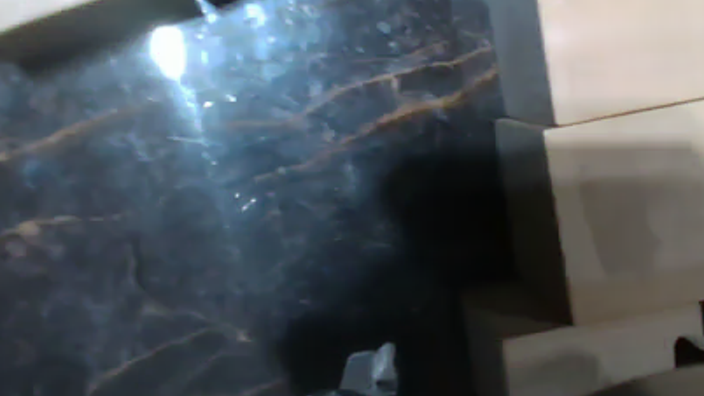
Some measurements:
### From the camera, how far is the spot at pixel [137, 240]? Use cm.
around 27.3 cm

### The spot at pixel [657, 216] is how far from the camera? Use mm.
around 224 mm

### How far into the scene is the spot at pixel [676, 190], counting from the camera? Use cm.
around 22.4 cm

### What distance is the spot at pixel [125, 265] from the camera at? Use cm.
around 27.4 cm

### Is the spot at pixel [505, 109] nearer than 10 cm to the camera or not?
no

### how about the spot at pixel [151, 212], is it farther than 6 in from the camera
yes

